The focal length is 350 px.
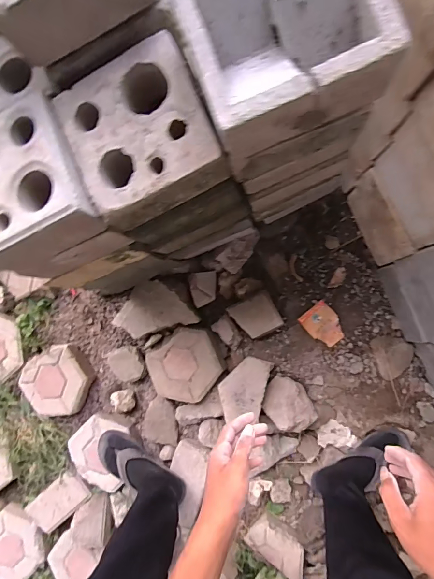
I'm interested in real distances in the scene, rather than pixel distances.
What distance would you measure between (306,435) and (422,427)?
29.6 cm

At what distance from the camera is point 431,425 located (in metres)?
0.893

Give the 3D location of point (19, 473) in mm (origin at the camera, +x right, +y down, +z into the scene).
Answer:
(-602, 561, 1053)

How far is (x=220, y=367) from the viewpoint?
92.9 cm

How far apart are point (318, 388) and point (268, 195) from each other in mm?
539

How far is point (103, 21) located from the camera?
1.547 feet

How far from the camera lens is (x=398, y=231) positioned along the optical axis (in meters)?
0.728

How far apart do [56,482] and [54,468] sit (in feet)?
0.149

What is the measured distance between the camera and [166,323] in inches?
37.19

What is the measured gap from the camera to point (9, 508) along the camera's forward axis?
3.493ft

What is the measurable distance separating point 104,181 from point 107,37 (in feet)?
0.678

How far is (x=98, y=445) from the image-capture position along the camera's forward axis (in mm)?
968

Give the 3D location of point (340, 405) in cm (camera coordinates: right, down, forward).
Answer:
(33.2, 31.1, 92.3)

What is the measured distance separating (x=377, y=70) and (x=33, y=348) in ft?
3.521

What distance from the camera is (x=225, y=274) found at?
948 millimetres

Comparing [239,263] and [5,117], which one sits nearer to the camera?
[5,117]

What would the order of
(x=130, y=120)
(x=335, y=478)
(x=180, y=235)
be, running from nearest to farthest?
(x=130, y=120) < (x=180, y=235) < (x=335, y=478)

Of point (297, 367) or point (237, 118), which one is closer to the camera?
point (237, 118)

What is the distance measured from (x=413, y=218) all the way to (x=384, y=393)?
18.66 inches

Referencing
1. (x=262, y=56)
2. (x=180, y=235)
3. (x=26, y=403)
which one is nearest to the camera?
(x=262, y=56)

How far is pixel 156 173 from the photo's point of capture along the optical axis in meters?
0.484

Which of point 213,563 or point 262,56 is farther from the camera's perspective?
point 262,56

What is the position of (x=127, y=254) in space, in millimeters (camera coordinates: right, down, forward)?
(-180, -70, 698)
